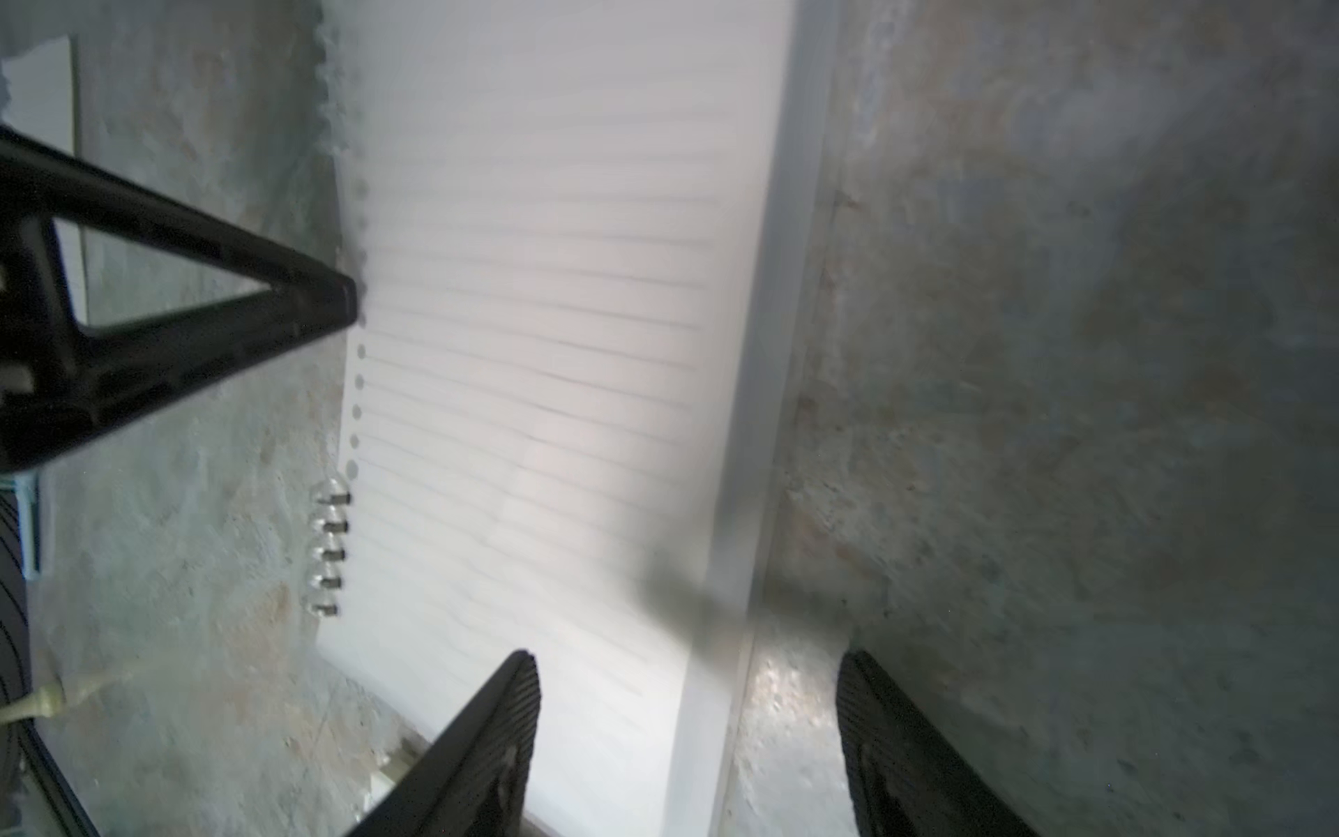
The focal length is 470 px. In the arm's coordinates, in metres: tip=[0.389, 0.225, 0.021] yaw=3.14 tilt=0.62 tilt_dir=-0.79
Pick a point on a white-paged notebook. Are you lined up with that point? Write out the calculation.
White-paged notebook: pixel (560, 141)
Where the gripper would land if lowered vertically: (716, 640)
Gap right in the picture ~ -0.041 m
Gap up in the picture ~ 0.115 m
Picture right, in the arm's axes = (cos(yaw), sin(yaw)) = (cos(3.14), sin(3.14)) = (-1.000, 0.002)
Picture up, in the arm's axes = (-sin(yaw), cos(yaw)) = (-0.002, -1.000)
Move = gap right * picture right + gap up * picture up = -0.041 * (-1.000, 0.002) + 0.115 * (-0.002, -1.000) = (0.041, -0.115) m
New position = tip + move = (0.389, 0.225) + (0.041, -0.115) = (0.430, 0.110) m
Length of the move = sqrt(0.041**2 + (-0.115)**2) = 0.122 m
Lined up (within 0.02 m)? 0.122 >= 0.02, so no
